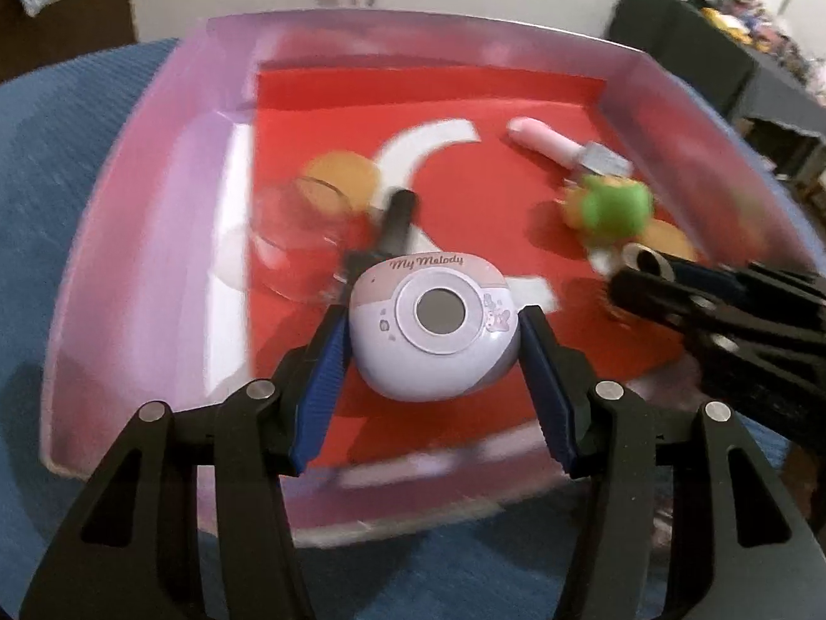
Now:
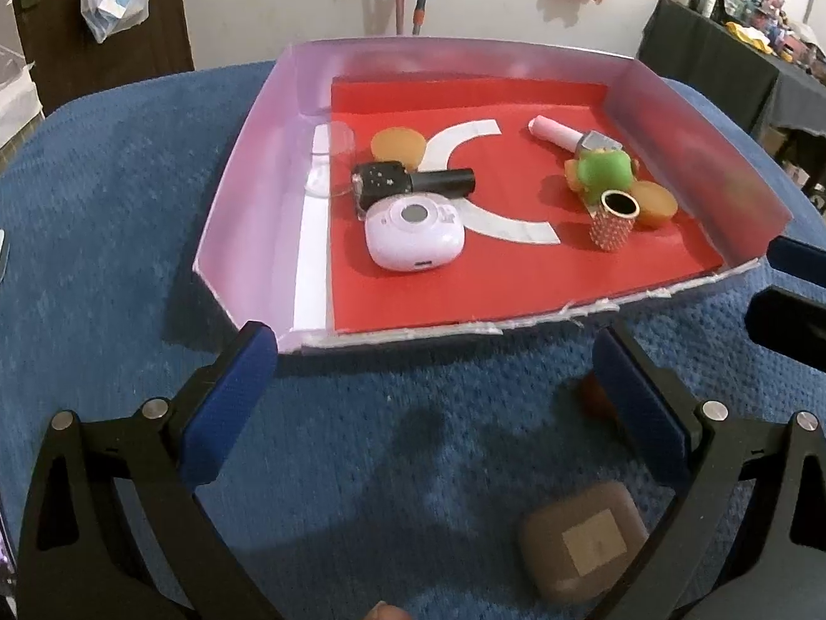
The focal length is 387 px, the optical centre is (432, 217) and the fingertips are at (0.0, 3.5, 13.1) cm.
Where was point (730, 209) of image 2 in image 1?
[743, 239]
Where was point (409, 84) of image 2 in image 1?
[359, 71]
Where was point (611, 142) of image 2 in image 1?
[616, 159]
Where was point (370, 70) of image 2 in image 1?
[309, 53]
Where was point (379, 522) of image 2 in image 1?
out of view
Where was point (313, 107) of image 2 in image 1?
[232, 100]
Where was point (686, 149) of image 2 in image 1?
[694, 162]
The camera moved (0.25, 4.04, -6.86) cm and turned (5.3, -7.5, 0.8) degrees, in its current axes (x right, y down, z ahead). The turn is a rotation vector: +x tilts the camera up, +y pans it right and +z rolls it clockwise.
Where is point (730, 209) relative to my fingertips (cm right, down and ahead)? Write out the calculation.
In image 1: (743, 239)
Lens distortion: too large to triangulate
Depth by eye: about 21.8 cm
Right of the camera: about 21.5 cm
Down from the camera: about -0.6 cm
Offset = (right, down, depth) - fingertips = (21.5, -0.6, 21.8) - (0.0, 3.5, 13.1) = (21.5, -4.1, 8.7) cm
Is that point where the fingertips would close? no
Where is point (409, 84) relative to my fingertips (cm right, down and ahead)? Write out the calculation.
In image 1: (359, 71)
Lens distortion: small
With the camera's turn undone = (359, 71) rotated by (-5.3, 7.5, -0.8) degrees = (410, 113)
Shift in y = 113 - 84 = 29 px
Pixels from centre = 113 - 217 = -104 px
Depth = (focal length * move down - pixels from centre * move ahead) / shift = (387 * 4.04 - (-104) * (-6.86)) / 29 = (1563.48 - 713.44) / 29 = 850.04 / 29 = 29.3 cm
Right of the camera: about -1.8 cm
Down from the camera: about -10.5 cm
Offset = (right, down, depth) - fingertips = (-1.8, -10.5, 29.3) - (0.0, 3.5, 13.1) = (-1.8, -14.0, 16.2) cm
Is that point where the fingertips would close? no
